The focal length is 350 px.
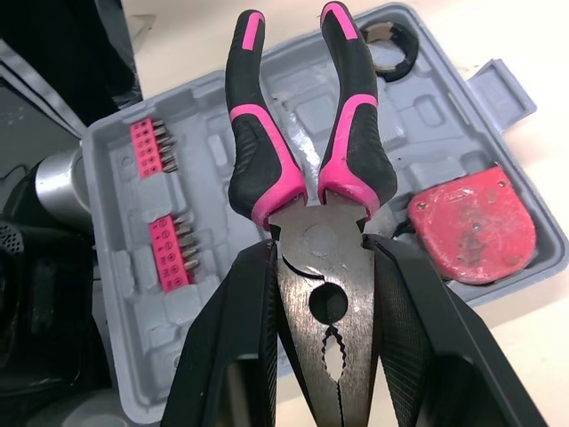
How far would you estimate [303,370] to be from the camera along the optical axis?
0.246ft

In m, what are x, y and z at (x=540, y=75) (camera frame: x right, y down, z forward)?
(0.168, -0.092, 0.230)

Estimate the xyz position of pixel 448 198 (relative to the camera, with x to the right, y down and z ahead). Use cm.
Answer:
(8.9, -0.8, 19.3)

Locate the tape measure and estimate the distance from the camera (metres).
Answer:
[471, 223], 0.186 metres

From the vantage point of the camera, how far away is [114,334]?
0.645 feet

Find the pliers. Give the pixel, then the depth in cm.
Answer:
[309,239], 8.7 cm

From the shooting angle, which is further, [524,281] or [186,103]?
[186,103]

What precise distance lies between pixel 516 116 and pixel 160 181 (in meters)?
0.217

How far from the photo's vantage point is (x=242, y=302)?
0.066 meters

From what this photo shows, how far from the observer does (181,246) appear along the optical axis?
0.214 metres

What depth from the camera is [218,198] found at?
234 millimetres

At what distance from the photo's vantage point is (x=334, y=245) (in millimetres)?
85

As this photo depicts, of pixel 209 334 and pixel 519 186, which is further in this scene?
pixel 519 186

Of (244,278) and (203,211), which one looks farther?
(203,211)

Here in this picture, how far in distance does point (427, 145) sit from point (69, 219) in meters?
0.315

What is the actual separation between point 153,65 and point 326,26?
22.3 cm

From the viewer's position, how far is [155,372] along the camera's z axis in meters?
0.196

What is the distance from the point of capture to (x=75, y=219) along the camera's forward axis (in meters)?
0.324

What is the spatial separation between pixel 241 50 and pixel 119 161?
6.89 inches
